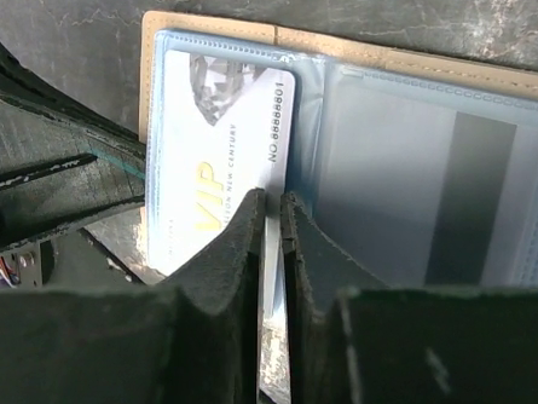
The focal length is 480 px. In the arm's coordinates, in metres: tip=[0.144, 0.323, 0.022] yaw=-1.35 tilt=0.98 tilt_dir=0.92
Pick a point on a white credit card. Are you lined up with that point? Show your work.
White credit card: pixel (225, 122)
Where the gripper would land if it went straight down: (295, 193)
Error right in the picture: about -0.017 m
Error up in the picture: about 0.023 m
Picture right, in the arm's axes = (cos(yaw), sin(yaw)) = (cos(-1.35), sin(-1.35)) = (0.219, -0.976)
Picture up, in the arm's axes = (-sin(yaw), cos(yaw)) = (0.976, 0.219)
Move = error right * picture right + error up * picture up = -0.017 * (0.219, -0.976) + 0.023 * (0.976, 0.219) = (0.019, 0.022) m
Goal = tip + move = (0.144, 0.323) + (0.019, 0.022) = (0.163, 0.345) m
Distance to move = sqrt(0.019^2 + 0.022^2) = 0.029 m
Lined up (within 0.02 m)? 0.029 >= 0.02, so no
